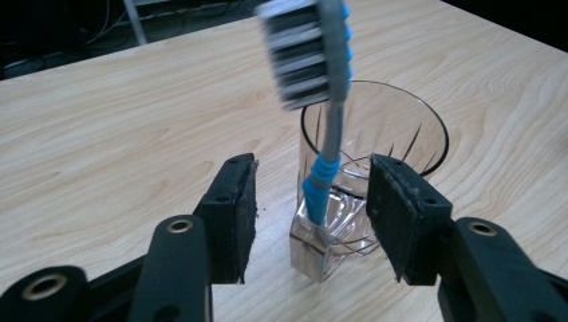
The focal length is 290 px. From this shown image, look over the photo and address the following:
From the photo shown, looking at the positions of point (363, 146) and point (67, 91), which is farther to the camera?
point (67, 91)

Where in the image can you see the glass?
[374, 134]

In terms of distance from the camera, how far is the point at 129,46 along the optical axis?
1.558 m

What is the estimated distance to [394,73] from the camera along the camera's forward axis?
366 mm

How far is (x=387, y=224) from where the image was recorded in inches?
3.47

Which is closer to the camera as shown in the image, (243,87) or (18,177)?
(18,177)

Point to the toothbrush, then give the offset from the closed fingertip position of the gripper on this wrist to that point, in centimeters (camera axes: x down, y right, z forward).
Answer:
(334, 129), offset (-1.7, 0.6, -2.5)

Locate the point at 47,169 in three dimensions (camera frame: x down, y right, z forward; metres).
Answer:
(0.007, -0.206, 0.251)

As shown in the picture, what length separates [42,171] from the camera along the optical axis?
25.0 centimetres

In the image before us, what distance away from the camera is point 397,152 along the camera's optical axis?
0.664 ft

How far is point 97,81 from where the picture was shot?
334mm

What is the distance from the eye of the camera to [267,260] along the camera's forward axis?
0.679 feet

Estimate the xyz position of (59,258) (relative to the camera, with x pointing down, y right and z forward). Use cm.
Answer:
(6.8, -15.8, 20.2)

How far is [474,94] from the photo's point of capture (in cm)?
34.4

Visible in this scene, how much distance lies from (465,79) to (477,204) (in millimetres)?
194

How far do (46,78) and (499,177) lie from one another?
489 millimetres

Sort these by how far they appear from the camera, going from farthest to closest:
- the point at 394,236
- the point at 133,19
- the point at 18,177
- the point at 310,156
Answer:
the point at 133,19, the point at 18,177, the point at 310,156, the point at 394,236

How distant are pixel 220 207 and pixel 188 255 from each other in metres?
0.017

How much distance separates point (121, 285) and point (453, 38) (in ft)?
1.689
